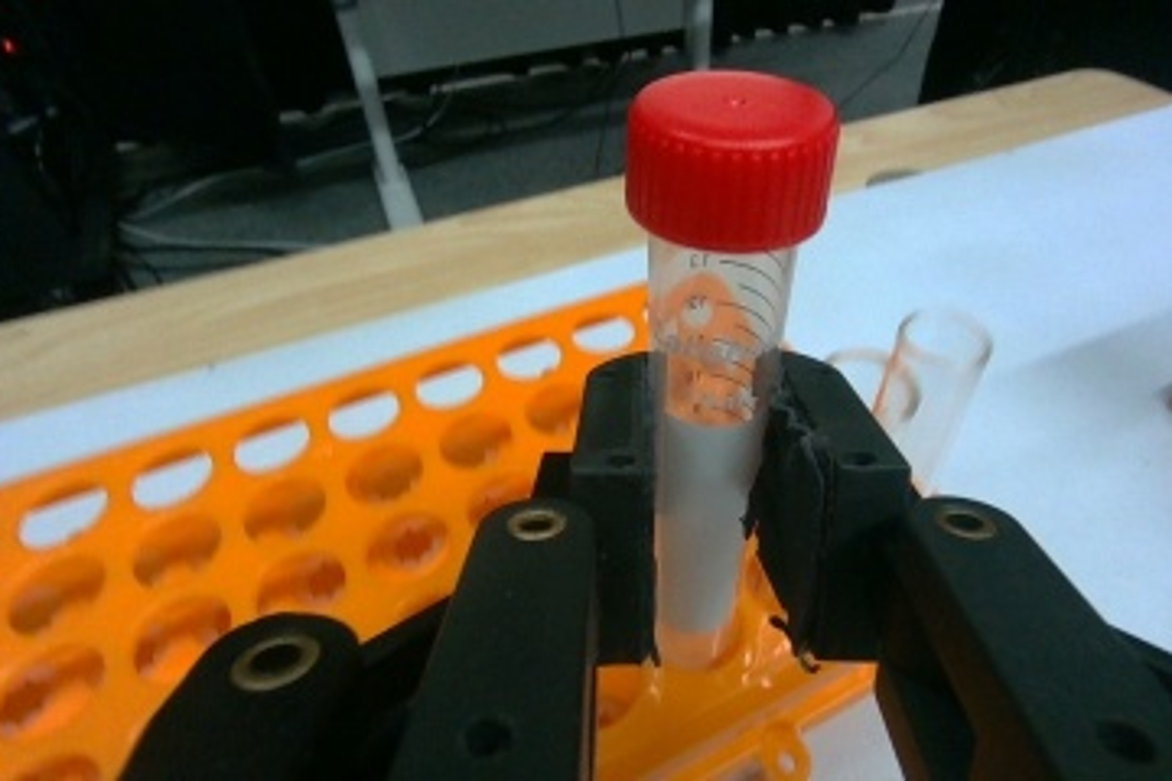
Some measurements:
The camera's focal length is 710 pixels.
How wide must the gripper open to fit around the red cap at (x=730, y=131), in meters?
0.019 m or so.
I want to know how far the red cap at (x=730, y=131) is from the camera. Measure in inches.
About 2.5 in from the camera.
